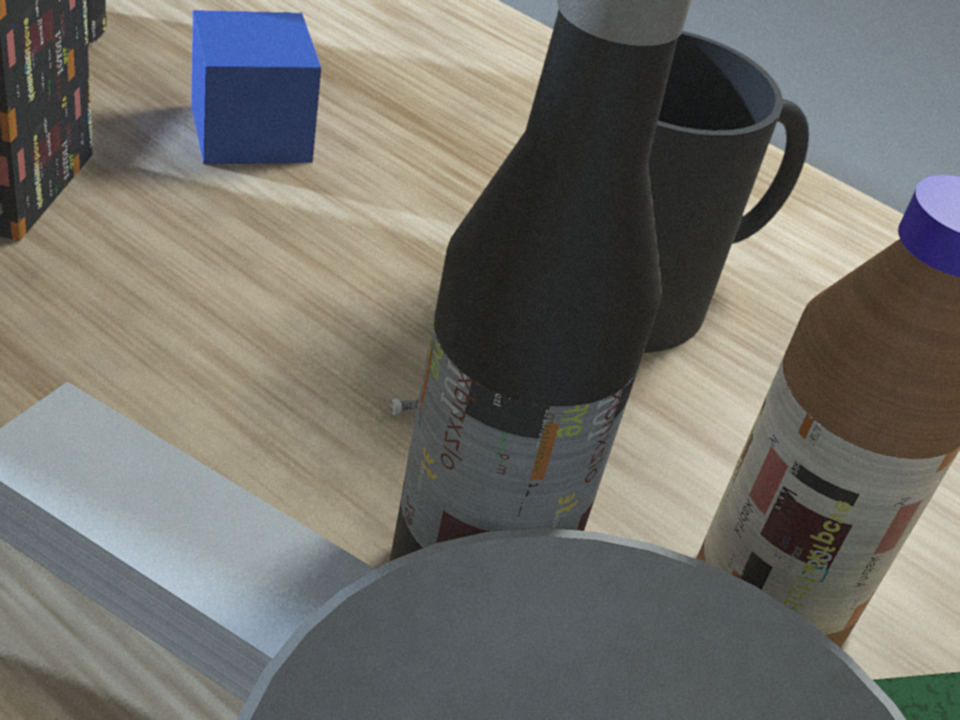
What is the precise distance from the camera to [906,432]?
0.359 metres

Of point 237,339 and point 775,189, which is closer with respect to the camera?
point 237,339

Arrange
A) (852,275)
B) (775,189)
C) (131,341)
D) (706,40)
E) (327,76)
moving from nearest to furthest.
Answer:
(852,275) < (131,341) < (706,40) < (775,189) < (327,76)

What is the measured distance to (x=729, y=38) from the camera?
7.444 ft

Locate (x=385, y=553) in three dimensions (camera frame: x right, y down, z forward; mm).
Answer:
(-33, 67, 438)

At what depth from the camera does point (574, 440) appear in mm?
349

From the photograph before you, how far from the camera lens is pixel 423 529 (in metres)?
0.387

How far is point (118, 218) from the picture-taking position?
0.552 meters

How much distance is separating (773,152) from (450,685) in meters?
0.415

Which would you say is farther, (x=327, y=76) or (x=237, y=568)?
(x=327, y=76)

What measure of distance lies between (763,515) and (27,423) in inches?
9.49

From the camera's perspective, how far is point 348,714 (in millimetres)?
351

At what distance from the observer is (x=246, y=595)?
378 millimetres

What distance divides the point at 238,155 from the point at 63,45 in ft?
0.325

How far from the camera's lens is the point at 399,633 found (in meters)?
0.362

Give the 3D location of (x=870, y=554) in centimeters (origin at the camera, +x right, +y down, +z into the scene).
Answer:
(12.2, 6.1, 39.6)

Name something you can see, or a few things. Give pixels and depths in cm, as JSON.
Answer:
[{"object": "block", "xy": [254, 87], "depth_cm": 57.2}]

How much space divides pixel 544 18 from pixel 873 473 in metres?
1.941
